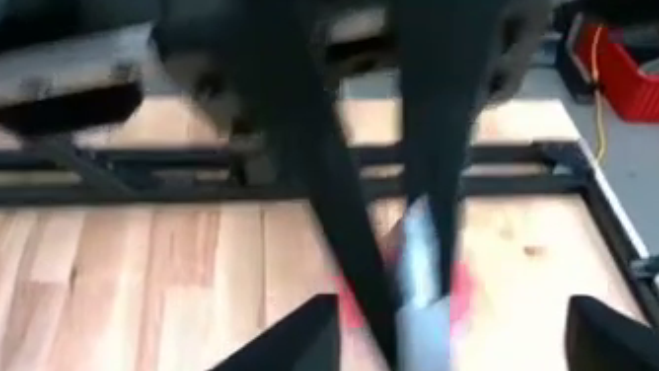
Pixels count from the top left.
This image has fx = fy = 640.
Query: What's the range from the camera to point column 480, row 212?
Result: ~27.0 in
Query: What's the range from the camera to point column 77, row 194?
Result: ~25.8 in
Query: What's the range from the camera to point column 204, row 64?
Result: ~4.7 in
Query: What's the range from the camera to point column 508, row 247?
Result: ~25.4 in
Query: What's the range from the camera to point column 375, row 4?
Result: ~5.1 in
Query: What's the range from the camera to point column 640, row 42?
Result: ~93.1 in
